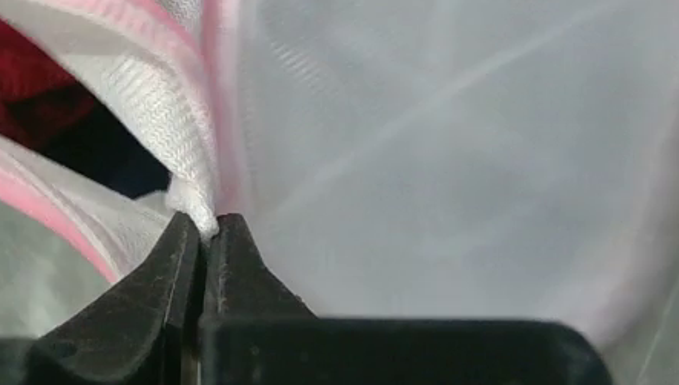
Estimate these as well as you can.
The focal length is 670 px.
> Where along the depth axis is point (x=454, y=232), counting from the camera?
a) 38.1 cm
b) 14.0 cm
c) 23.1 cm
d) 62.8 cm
c) 23.1 cm
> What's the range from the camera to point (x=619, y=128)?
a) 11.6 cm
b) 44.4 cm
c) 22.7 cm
c) 22.7 cm
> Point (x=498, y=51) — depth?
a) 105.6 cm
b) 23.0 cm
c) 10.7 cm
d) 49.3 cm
b) 23.0 cm
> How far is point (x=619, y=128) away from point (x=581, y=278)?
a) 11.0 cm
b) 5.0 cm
b) 5.0 cm
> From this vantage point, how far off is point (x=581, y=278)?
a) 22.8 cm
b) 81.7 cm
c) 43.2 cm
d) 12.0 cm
a) 22.8 cm
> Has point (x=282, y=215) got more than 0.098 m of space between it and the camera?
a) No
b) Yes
b) Yes
